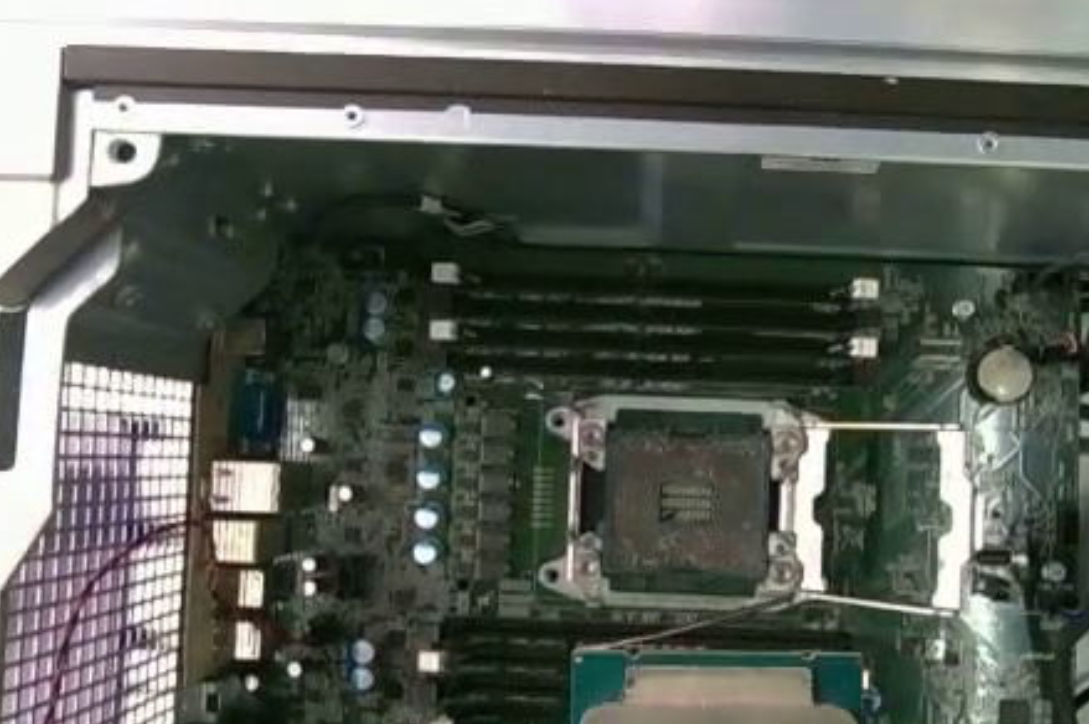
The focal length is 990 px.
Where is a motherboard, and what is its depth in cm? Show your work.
Location: (509, 454)
Opposite edges: (212, 565), (1072, 565)
Apparent span = 1072 - 212 = 860 px
True span ≈ 30.2 cm
Depth = focal length · true span / apparent span = 990 · 30.2 / 860 = 34.8 cm
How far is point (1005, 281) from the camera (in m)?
0.362
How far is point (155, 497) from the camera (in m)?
0.296
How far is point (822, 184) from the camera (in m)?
0.246
